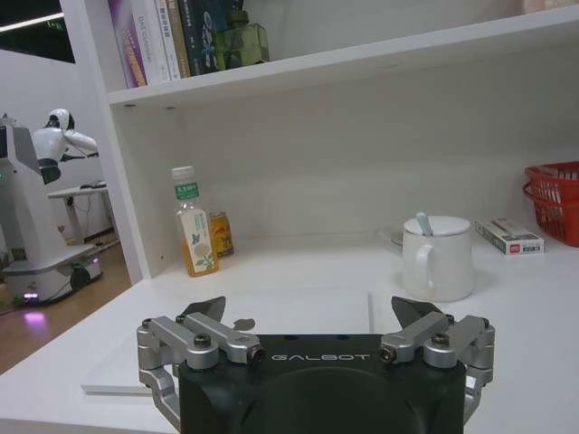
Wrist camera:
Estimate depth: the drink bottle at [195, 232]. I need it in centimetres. About 64.6 centimetres.
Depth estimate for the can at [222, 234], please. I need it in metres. About 0.737 metres.
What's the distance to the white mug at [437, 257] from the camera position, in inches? About 17.6 inches.
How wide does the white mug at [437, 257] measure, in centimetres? About 8.9 centimetres.
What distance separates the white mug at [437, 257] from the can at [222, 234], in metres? About 0.437 metres.
